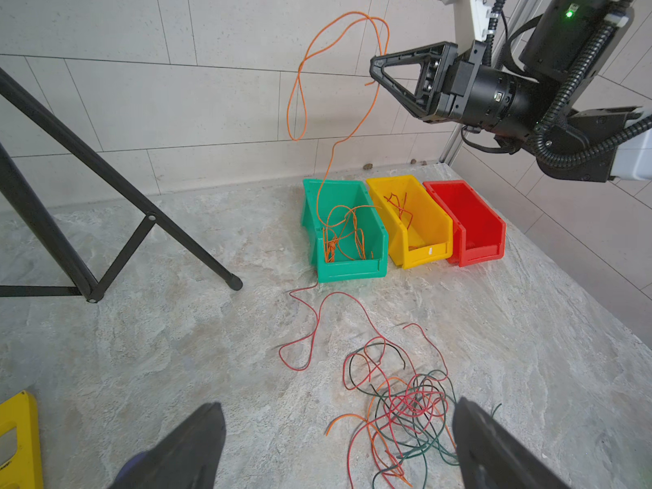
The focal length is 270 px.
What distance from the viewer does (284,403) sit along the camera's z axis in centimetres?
32.9

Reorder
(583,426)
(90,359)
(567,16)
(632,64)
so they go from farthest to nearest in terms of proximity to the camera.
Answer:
(632,64), (583,426), (90,359), (567,16)

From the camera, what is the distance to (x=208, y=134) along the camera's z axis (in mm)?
520

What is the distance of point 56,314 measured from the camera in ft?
1.163

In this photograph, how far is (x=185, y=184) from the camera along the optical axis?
559 mm

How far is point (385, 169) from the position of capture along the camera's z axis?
76.4 centimetres

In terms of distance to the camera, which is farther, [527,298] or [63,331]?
[527,298]

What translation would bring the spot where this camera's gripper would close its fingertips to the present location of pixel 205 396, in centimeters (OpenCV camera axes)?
(-14.5, 11.3, 22.8)

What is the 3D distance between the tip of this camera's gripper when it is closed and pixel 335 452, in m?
0.270

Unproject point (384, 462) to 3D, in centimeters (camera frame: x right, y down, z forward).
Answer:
(6.9, 23.8, 30.4)

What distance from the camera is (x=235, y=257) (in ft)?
1.508

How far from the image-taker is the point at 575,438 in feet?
1.169

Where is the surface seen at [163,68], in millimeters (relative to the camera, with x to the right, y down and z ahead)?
(-244, -249, 441)

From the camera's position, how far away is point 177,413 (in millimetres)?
307

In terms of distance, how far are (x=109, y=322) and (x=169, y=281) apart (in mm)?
82

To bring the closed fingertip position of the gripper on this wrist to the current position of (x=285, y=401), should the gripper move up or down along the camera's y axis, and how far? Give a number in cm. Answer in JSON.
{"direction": "down", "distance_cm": 12.6}

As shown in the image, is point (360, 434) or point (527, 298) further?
point (527, 298)

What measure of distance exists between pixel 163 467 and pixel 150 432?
30.2cm

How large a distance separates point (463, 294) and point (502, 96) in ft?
1.032

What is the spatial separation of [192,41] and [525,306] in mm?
712

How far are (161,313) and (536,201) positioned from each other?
0.825 meters

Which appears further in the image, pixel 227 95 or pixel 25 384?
pixel 227 95

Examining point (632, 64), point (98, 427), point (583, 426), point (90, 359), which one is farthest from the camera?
point (632, 64)

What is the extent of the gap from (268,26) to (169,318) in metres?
0.452

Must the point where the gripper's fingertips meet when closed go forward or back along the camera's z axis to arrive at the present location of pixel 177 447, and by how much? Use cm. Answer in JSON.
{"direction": "back", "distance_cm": 2.2}

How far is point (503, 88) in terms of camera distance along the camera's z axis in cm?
30.4

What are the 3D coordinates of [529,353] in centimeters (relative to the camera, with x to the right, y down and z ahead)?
(34.7, 17.3, 43.6)
